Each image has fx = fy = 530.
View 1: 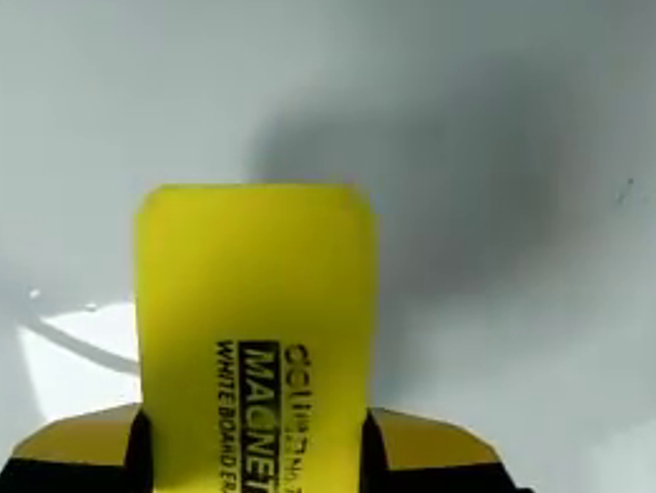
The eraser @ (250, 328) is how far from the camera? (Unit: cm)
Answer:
It's roughly 9.6 cm from the lens.
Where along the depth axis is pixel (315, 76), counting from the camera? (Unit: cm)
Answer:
About 18.1 cm from the camera.
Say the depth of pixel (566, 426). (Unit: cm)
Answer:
I'd estimate 20.2 cm.
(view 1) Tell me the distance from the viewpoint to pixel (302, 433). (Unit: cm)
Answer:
About 9.8 cm.
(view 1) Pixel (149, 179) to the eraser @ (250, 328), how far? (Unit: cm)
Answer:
Best guess: 10.1 cm.
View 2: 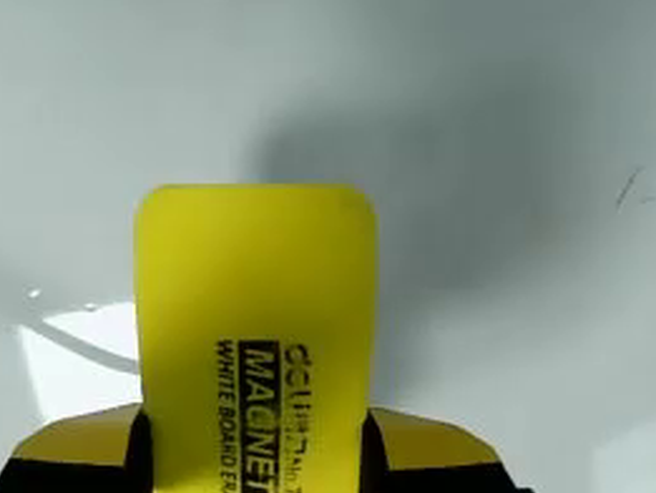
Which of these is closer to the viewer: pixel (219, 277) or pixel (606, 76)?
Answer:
Pixel (219, 277) is nearer the lens.
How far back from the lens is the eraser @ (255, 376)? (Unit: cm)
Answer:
The camera is 9.6 cm from the eraser @ (255, 376).
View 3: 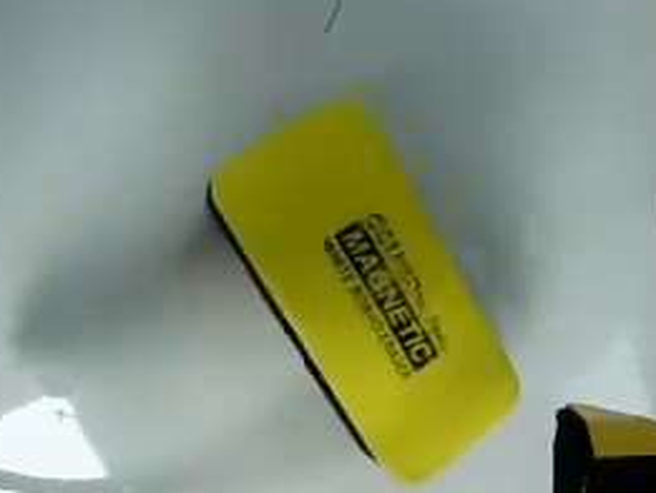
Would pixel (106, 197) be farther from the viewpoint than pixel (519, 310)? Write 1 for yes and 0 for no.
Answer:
0
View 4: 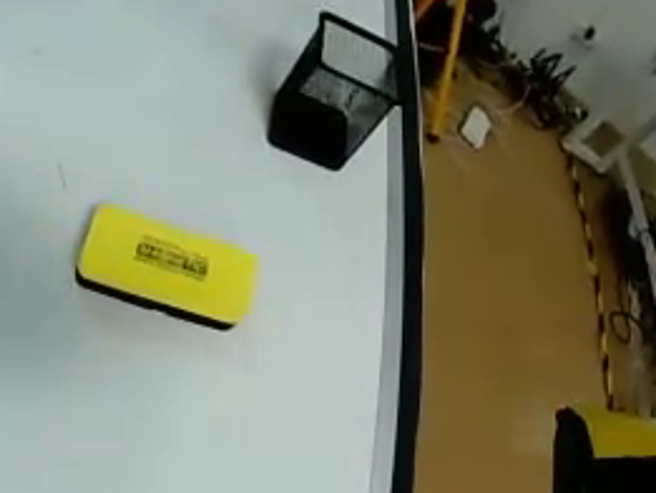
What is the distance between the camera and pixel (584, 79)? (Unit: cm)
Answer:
Close to 276.1 cm.
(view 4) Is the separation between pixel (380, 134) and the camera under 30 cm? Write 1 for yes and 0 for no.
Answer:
0
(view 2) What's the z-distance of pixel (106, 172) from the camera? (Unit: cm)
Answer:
17.5 cm.
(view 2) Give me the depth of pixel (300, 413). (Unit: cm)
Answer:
9.8 cm or so.
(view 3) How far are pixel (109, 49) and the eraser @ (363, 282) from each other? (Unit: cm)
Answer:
Approximately 10.7 cm.
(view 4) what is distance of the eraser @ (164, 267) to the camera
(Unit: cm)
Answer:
31.2 cm or so.
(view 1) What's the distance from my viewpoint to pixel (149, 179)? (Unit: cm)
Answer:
Pixel (149, 179) sits about 17.7 cm away.
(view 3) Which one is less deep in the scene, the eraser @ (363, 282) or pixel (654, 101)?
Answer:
Going with the eraser @ (363, 282).
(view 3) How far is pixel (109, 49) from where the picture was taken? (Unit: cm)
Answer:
It's roughly 15.0 cm from the lens.
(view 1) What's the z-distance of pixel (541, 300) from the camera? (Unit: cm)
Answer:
It's 19.6 cm away.
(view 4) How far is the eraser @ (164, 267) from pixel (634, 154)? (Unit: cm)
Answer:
349.0 cm
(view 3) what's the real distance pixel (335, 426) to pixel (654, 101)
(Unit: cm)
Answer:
Straight line: 20.5 cm.
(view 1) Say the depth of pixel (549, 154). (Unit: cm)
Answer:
The depth is 19.2 cm.
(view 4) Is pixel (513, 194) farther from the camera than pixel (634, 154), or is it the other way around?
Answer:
Pixel (634, 154) is further.
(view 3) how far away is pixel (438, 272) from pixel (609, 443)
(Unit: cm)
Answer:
Straight line: 7.7 cm.
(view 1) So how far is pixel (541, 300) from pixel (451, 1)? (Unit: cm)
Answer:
About 12.0 cm, straight-line.
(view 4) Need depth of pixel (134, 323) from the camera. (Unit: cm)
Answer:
That's 31.0 cm.
